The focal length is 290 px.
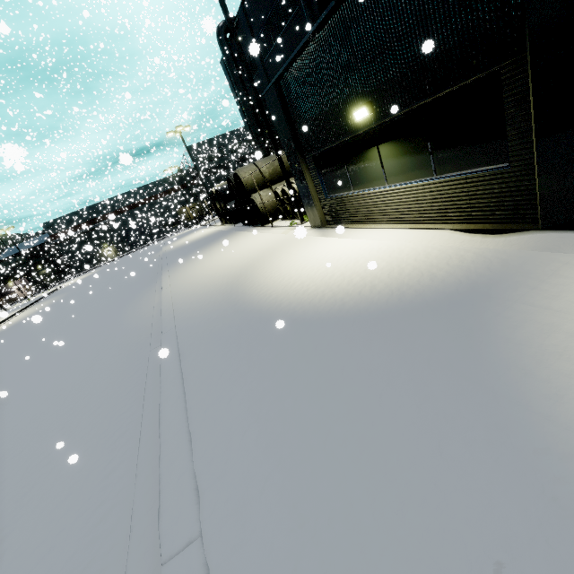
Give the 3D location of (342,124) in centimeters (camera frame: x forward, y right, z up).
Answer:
(781, 150, 443)

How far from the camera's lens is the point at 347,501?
204cm

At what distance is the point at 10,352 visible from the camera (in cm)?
1310

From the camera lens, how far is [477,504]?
176 centimetres

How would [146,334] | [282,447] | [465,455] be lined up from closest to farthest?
[465,455]
[282,447]
[146,334]

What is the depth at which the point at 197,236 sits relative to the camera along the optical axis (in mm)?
28406

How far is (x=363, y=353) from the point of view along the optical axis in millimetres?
3381

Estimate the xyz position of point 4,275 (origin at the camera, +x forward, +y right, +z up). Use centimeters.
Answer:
(5409, -5316, 211)

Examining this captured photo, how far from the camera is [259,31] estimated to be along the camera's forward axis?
22375 mm

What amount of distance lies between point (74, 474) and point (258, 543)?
3240mm

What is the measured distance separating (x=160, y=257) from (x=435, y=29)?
2470cm

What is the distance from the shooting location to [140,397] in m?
4.98

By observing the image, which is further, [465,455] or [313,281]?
[313,281]

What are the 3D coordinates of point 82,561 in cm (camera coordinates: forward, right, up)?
(267, -190, -256)

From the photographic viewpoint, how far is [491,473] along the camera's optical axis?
1861 millimetres

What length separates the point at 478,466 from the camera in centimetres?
193

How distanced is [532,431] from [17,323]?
100.0 feet

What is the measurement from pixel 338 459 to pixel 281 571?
80cm

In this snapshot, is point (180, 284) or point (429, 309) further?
point (180, 284)

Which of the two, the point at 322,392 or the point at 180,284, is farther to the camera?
the point at 180,284

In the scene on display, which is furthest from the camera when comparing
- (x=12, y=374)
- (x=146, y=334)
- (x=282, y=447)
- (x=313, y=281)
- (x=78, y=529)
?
(x=12, y=374)

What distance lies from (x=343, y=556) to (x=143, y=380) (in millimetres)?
4856

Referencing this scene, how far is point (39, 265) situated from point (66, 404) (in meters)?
66.1
